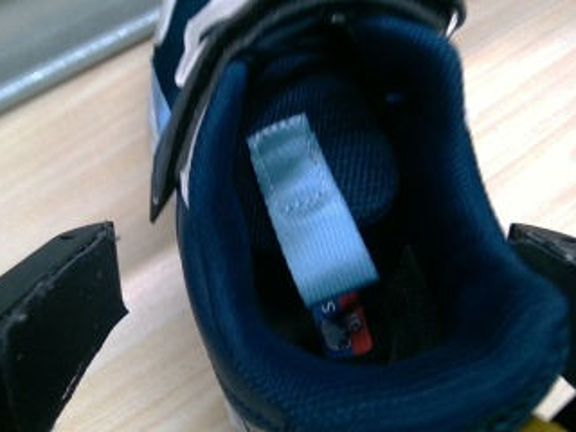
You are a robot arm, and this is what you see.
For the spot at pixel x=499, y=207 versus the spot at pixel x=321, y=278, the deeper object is the spot at pixel x=499, y=207.
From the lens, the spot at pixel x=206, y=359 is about 148 millimetres away.
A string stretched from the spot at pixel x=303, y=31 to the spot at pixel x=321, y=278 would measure 62 millimetres.
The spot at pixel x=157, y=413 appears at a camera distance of 140 millimetres.
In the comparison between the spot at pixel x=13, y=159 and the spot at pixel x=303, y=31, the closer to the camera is the spot at pixel x=303, y=31.
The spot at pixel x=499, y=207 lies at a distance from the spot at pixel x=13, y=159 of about 223 millimetres.
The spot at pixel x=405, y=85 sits 96 millimetres from the camera.
